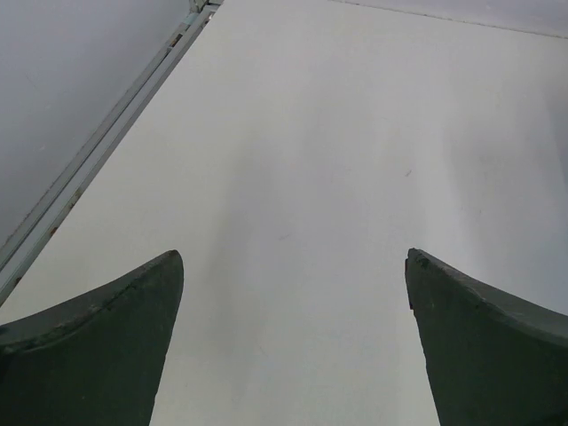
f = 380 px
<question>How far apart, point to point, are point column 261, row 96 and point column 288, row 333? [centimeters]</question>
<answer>approximately 22.3 cm</answer>
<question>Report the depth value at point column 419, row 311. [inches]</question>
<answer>approximately 5.2 in</answer>
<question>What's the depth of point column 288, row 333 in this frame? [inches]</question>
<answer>approximately 9.2 in</answer>
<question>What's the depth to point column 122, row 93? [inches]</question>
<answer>approximately 16.1 in</answer>
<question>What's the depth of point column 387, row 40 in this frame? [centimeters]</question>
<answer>approximately 41.0 cm</answer>
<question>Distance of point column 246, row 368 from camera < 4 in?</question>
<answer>no</answer>
